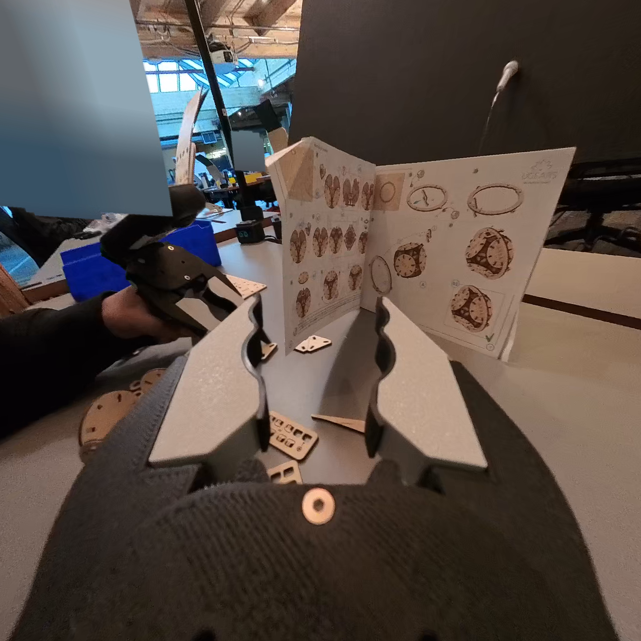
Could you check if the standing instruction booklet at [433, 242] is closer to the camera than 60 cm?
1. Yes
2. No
1

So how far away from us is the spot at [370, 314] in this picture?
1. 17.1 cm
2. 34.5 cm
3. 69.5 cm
2

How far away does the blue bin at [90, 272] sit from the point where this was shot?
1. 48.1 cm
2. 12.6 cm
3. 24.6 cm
1

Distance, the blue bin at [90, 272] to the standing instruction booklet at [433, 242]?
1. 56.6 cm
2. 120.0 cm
1

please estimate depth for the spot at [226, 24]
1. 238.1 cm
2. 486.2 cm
2

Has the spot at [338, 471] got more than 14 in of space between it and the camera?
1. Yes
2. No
2

